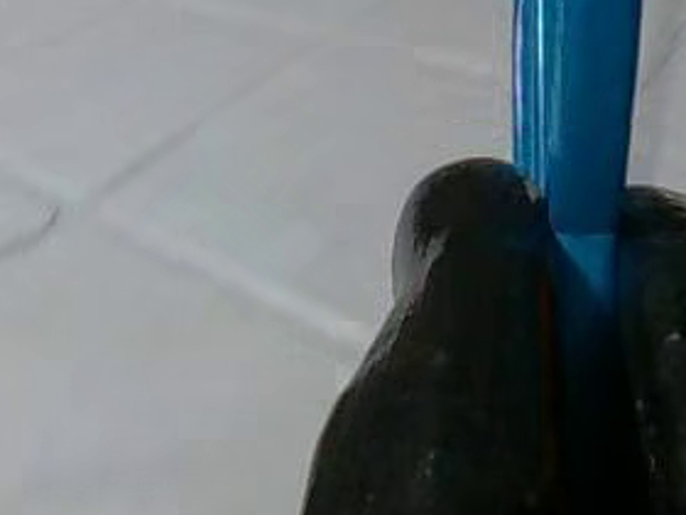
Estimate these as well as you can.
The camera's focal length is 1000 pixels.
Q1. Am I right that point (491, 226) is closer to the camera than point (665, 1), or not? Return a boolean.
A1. True

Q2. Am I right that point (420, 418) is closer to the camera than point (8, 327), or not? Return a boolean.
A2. True

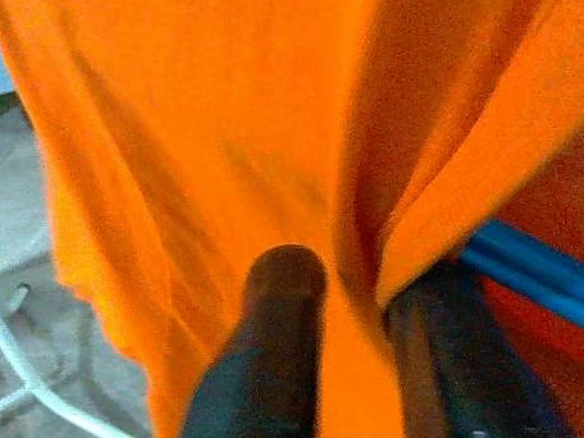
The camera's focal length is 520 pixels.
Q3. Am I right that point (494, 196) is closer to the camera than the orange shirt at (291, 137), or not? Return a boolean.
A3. True

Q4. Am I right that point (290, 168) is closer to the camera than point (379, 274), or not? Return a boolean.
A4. False

